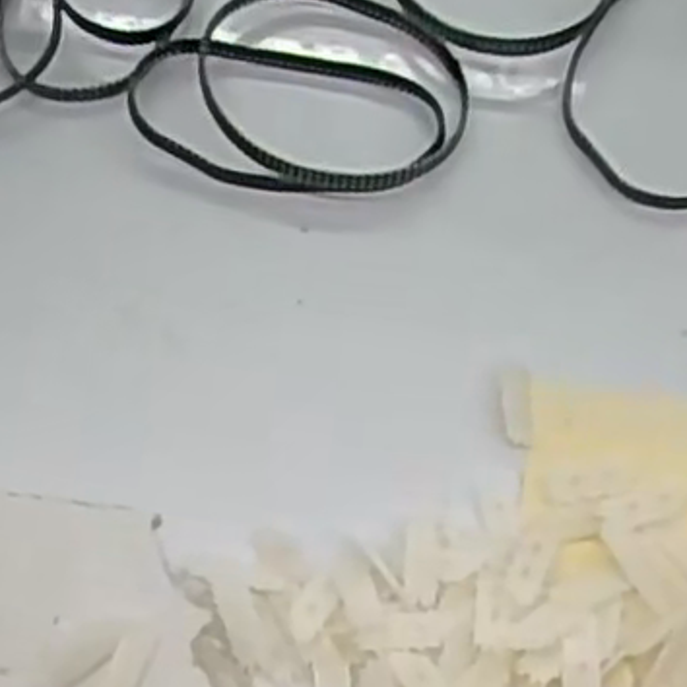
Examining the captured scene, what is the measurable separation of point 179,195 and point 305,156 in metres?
0.030

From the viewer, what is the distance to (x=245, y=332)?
0.911 ft

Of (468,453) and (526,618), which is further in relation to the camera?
(468,453)

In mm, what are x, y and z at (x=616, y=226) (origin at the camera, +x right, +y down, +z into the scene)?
(61, -26, 289)

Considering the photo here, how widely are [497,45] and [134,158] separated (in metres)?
0.089

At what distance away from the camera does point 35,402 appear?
0.271m

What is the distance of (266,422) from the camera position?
0.882 feet

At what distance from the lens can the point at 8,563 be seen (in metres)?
0.254

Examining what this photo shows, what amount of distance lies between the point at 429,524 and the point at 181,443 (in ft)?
0.182

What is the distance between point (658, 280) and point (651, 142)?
1.36 inches

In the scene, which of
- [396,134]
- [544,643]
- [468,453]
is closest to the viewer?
[544,643]

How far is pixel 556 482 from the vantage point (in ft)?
0.861

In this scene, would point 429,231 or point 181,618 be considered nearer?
point 181,618

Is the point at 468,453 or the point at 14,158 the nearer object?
the point at 468,453

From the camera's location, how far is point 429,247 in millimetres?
287

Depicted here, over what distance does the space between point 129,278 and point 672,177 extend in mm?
125

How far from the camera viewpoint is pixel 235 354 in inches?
10.84

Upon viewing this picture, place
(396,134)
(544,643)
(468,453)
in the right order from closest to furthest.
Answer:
(544,643), (468,453), (396,134)

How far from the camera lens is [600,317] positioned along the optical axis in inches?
11.03

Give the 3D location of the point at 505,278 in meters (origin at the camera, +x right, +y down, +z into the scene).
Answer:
(0.036, -0.014, 0.283)

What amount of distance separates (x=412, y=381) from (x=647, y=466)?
0.170 ft

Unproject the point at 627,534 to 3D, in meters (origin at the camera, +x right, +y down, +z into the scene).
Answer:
(0.057, 0.039, 0.256)

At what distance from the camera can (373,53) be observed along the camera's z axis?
307 mm
